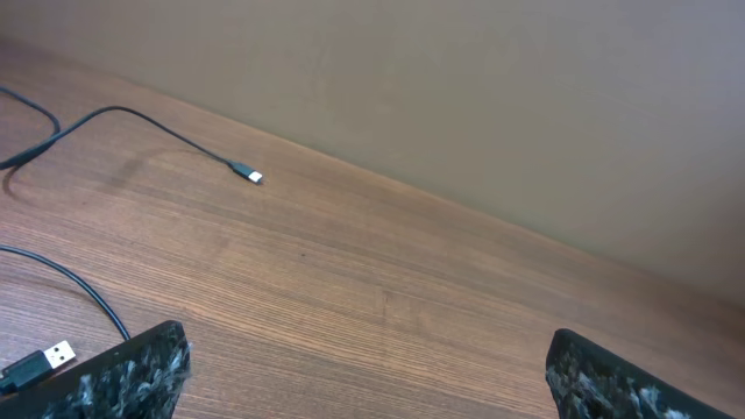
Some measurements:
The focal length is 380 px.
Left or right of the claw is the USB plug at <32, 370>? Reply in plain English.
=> Left for the USB plug at <32, 370>.
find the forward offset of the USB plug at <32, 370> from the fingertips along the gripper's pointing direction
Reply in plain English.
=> About 7.7 cm.
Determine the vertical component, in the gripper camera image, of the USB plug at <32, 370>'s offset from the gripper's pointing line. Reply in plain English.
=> 10.0 cm down relative to the gripper axis.
